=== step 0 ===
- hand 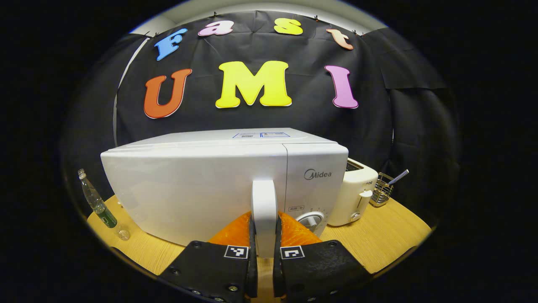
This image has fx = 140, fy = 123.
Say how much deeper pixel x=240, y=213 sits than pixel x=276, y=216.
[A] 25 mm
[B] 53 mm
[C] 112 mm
A

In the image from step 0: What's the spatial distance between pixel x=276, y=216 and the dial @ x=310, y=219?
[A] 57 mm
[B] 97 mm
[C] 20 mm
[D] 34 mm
A

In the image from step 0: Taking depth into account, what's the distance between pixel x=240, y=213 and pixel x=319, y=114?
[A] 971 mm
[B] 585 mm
B

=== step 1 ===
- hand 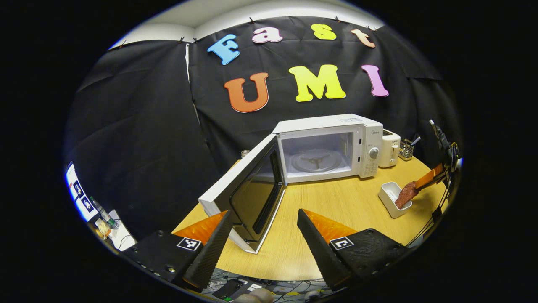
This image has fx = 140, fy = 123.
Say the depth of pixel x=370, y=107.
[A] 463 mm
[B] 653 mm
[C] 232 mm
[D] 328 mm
B

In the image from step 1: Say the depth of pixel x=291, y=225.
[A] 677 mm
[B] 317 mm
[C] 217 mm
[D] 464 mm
B

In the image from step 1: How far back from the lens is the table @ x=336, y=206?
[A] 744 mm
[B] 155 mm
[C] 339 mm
C

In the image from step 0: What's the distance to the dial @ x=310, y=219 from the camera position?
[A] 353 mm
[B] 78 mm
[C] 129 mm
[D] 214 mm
C

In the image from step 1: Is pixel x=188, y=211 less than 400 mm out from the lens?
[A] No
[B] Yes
A

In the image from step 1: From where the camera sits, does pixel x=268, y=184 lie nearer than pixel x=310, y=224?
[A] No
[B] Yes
A

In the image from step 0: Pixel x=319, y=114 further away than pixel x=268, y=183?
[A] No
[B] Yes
B

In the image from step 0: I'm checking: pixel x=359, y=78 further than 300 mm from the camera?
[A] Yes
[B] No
A

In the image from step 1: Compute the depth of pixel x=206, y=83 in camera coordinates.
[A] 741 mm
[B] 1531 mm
A

